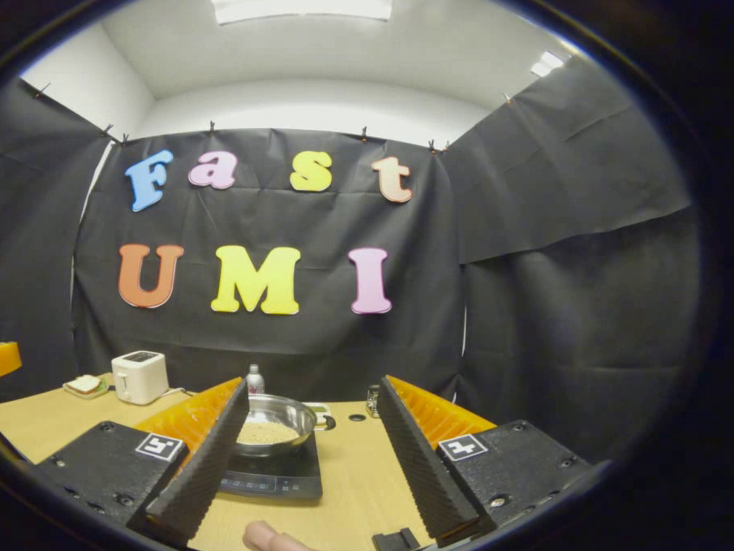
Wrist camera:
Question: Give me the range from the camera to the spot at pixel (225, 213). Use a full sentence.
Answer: Relative to the camera, the spot at pixel (225, 213) sits at a depth of 102.9 centimeters.

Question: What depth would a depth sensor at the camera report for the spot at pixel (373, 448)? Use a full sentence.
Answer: The spot at pixel (373, 448) appears at a camera distance of 51.4 centimeters.

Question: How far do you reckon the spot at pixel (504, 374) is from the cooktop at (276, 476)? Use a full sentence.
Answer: The distance from the spot at pixel (504, 374) to the cooktop at (276, 476) is 86.0 centimeters.

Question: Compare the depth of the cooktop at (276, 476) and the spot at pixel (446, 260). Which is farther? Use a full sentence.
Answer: Checking the cooktop at (276, 476) against the spot at pixel (446, 260), the farther from the camera turns out to be the spot at pixel (446, 260).

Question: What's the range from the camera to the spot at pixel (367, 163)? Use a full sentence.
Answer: The distance between the lens and the spot at pixel (367, 163) is 128.6 centimeters.

